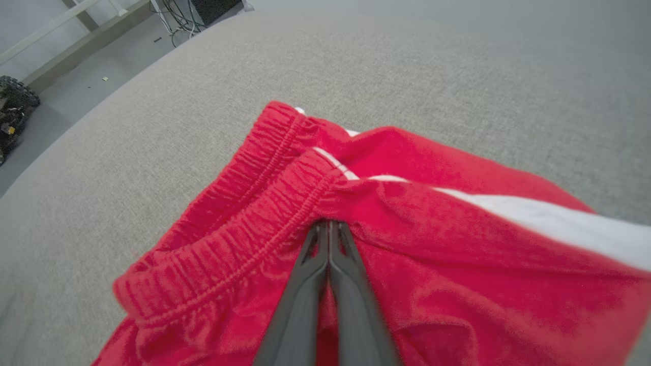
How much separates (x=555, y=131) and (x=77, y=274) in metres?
0.287

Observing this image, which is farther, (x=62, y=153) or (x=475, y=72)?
(x=62, y=153)

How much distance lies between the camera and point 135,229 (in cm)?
15.4

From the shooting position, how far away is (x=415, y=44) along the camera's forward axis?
211 mm

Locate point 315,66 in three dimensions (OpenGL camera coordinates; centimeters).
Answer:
(-0.8, 10.0, -21.7)

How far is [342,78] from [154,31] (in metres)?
1.535

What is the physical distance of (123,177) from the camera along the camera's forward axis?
190 mm

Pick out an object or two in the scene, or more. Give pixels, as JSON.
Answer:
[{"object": "garment", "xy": [457, 239]}]

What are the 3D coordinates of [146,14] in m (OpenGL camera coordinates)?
(-0.979, 0.917, -1.327)

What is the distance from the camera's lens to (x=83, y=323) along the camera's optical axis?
12.8 cm

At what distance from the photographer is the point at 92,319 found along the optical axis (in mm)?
127

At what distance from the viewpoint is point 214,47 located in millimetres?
311

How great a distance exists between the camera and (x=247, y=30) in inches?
12.75

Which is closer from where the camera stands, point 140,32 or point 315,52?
point 315,52

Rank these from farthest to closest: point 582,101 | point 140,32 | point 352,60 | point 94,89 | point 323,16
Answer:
point 140,32
point 94,89
point 323,16
point 352,60
point 582,101

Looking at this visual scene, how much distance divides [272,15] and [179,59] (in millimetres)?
137

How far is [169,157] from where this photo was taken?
7.36 inches

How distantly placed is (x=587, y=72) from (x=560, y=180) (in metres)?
0.103
